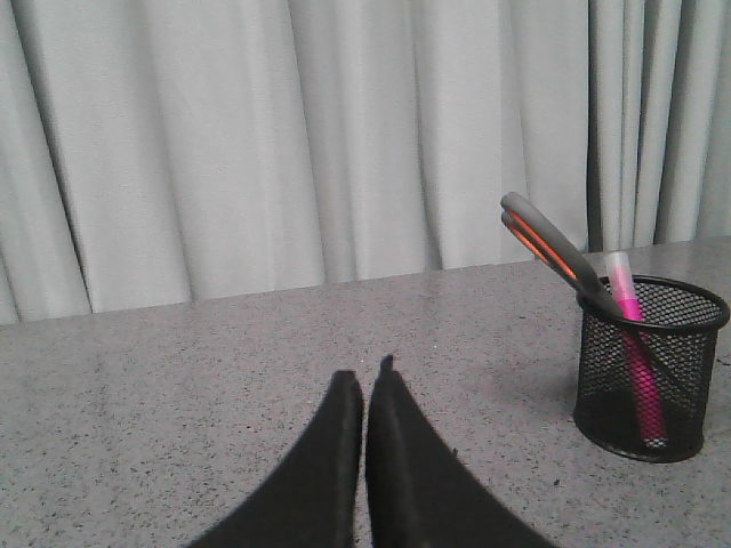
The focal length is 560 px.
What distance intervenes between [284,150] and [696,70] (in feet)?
1.82

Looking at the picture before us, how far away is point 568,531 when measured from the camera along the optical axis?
31.3 cm

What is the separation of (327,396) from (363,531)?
258 millimetres

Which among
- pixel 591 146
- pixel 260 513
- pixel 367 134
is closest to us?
pixel 260 513

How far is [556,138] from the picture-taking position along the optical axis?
74.8 cm

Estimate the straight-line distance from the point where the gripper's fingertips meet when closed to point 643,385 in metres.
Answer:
0.29

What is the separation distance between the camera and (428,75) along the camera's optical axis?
2.194 ft

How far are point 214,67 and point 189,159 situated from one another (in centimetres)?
10.4

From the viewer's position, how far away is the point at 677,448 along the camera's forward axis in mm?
360

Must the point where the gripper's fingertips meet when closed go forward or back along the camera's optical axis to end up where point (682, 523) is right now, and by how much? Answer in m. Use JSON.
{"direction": "forward", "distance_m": 0.199}

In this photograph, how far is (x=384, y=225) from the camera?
2.266ft

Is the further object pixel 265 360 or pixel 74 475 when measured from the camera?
pixel 265 360

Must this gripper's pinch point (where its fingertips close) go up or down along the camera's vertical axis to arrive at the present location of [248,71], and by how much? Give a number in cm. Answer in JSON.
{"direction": "up", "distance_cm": 22.2}

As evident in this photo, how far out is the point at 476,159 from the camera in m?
0.69

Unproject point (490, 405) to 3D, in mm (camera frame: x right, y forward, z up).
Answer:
(94, 429, -117)

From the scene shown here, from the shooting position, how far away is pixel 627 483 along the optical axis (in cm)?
34.7

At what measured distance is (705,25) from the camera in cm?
73.1

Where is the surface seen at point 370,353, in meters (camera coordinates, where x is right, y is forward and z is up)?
(0.004, 0.517, -0.094)

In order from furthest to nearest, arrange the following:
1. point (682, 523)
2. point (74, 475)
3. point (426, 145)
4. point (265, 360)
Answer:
1. point (426, 145)
2. point (265, 360)
3. point (74, 475)
4. point (682, 523)

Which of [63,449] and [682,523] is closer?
[682,523]

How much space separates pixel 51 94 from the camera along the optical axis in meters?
0.55

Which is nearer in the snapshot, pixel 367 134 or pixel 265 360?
pixel 265 360

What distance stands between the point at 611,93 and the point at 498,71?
6.95 inches

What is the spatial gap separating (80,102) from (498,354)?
0.47m

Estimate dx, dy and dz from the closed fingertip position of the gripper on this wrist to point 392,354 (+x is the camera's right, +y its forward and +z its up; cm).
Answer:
(2.4, 39.7, -6.1)

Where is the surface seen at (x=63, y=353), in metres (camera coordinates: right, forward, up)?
(-0.286, 0.536, -0.096)

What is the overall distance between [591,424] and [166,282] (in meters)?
0.46
